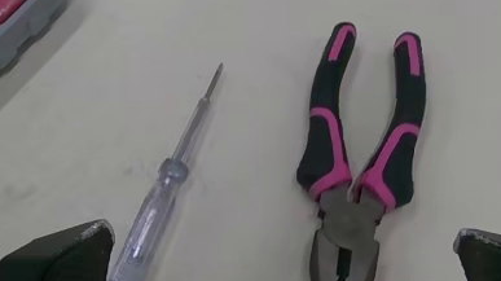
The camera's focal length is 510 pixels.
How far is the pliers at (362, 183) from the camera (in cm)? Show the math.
True span ~ 4.9 cm
Endpoints: (296, 173), (413, 192)
Apparent span = sqrt((413 - 296)**2 + (192 - 173)**2) = 119 px
Distance from the camera = focal length * true span / apparent span = 510 * 4.9 / 119 = 21.0 cm
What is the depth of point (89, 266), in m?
0.089
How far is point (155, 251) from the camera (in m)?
0.212
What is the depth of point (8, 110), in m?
0.244
